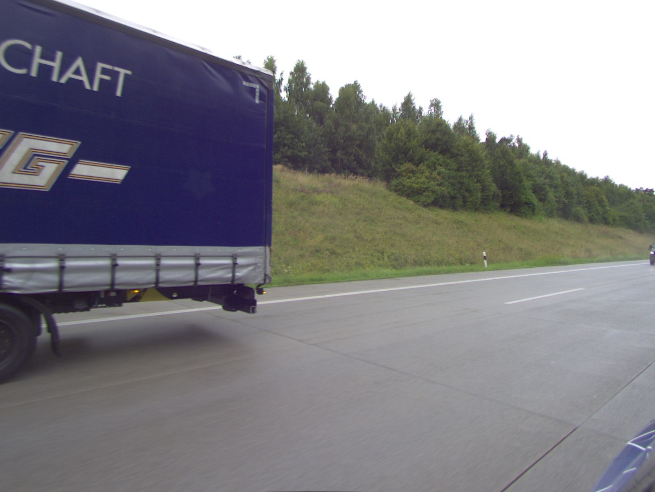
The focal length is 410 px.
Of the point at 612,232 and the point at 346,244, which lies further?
the point at 612,232

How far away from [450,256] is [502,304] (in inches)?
725

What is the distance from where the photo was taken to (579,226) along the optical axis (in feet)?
211

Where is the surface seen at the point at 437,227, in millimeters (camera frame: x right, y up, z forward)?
(9175, 1483, 34137)

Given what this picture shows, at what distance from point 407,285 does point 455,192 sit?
3033 centimetres

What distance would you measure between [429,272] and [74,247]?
57.3 ft

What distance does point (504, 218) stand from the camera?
158ft

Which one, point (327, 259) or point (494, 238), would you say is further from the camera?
point (494, 238)

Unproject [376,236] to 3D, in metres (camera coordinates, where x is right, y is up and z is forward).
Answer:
(3.11, 0.60, 26.25)

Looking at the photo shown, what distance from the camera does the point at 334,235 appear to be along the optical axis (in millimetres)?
24364

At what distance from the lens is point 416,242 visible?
28526 mm

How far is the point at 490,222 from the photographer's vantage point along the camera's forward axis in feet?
141

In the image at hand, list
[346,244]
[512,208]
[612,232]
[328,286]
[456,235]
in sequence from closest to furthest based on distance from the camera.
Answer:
1. [328,286]
2. [346,244]
3. [456,235]
4. [512,208]
5. [612,232]

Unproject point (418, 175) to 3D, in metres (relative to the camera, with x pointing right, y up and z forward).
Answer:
(9.03, 6.70, 40.54)

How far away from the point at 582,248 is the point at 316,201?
113 ft

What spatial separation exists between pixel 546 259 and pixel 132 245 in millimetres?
32737

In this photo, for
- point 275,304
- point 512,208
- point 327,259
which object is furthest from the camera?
point 512,208

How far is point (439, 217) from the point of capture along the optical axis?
121 ft

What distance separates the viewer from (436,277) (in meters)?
17.8

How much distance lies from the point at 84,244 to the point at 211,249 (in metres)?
1.55

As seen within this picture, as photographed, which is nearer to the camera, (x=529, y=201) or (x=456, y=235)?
(x=456, y=235)

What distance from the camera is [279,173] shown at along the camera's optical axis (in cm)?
3116

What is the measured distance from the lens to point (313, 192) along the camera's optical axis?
31.6 metres
